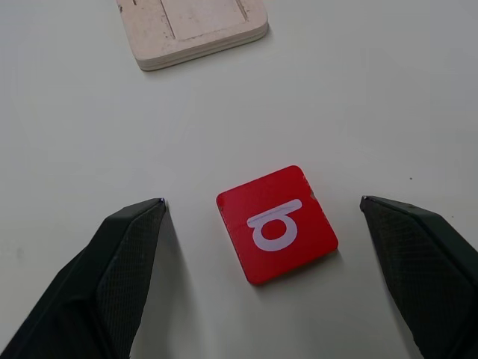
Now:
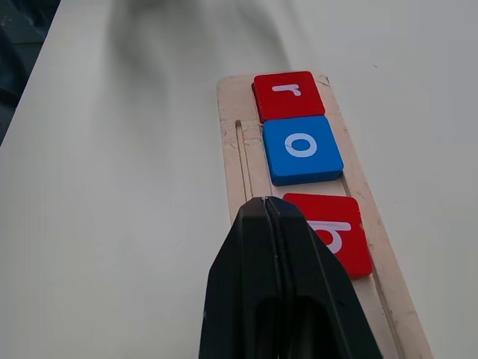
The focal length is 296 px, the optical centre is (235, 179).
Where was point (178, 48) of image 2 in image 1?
out of view
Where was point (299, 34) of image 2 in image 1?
out of view
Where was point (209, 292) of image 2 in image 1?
on the gripper
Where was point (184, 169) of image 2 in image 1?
out of view
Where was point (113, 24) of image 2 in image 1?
out of view
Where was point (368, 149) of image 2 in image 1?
out of view
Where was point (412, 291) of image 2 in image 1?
out of view
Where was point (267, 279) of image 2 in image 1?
on the gripper
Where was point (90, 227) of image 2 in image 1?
out of view
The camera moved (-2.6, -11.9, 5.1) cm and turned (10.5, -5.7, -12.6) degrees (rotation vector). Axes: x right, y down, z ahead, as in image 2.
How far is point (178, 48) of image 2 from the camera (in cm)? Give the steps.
Same point in image 1: out of view, so can't triangulate
Depth ≈ 18.7 cm
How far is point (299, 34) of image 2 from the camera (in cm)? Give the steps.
Same point in image 1: out of view, so can't triangulate
Depth ≈ 19.4 cm
